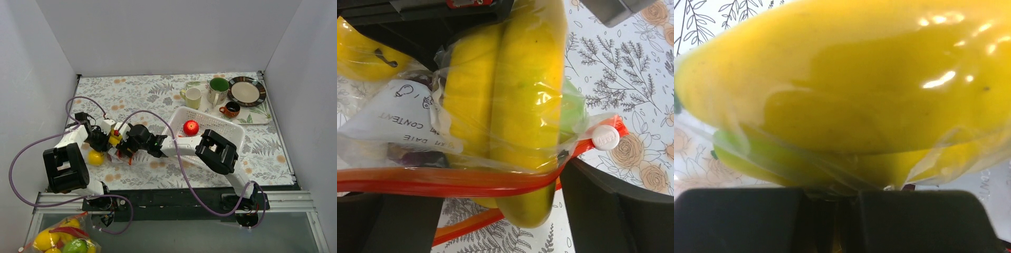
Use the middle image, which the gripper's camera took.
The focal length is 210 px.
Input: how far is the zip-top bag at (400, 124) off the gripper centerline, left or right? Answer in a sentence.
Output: Compared with the fingertips, the zip-top bag at (400, 124) sits off to the side by 6.3cm to the left.
